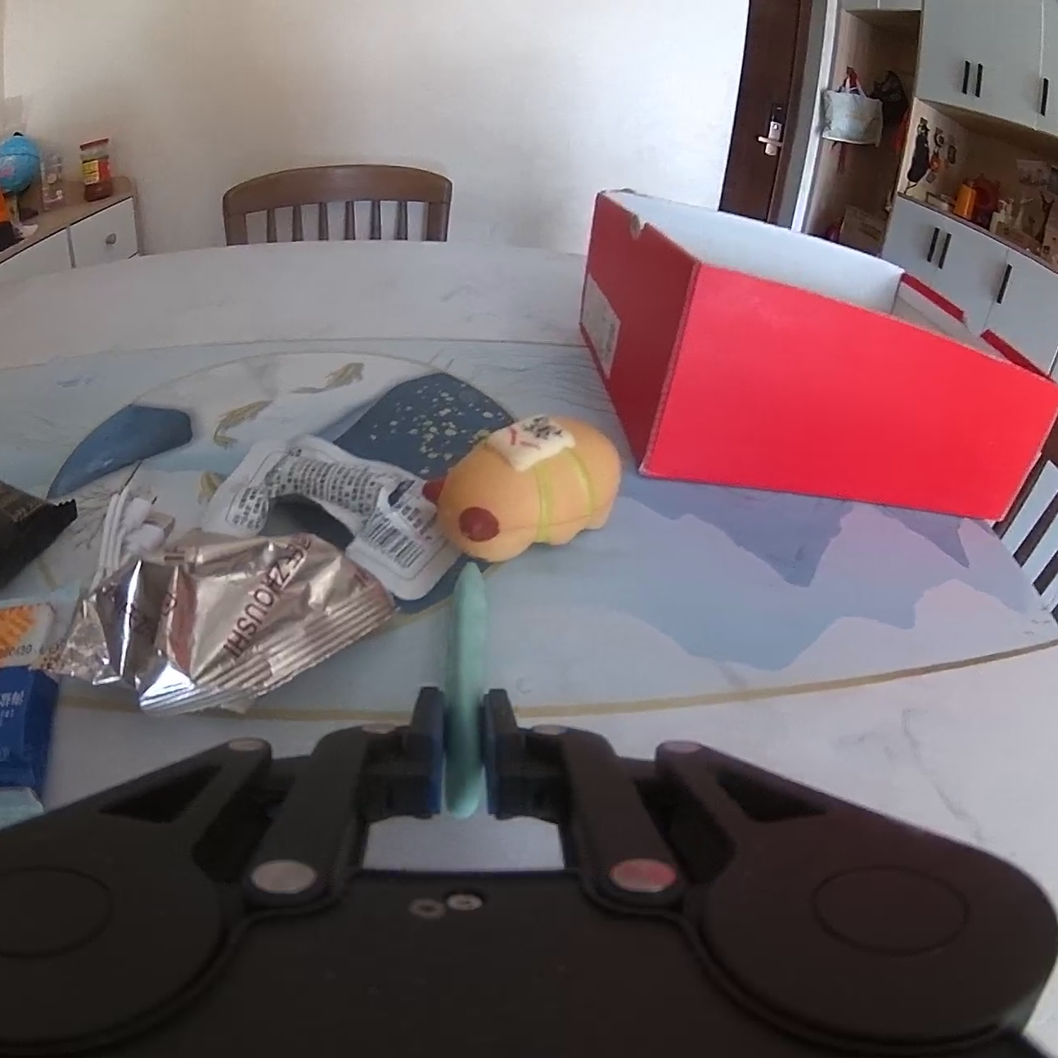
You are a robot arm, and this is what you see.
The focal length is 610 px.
I'd like to know which is nearer the camera: the silver foil bag or the red box.
The silver foil bag.
Find the distance between the white printed packet and the camera.
About 227 mm.
is the yellow toy thinner than 80 mm across
Return a boolean.
True
Find the depth of the yellow toy.
About 206 mm.
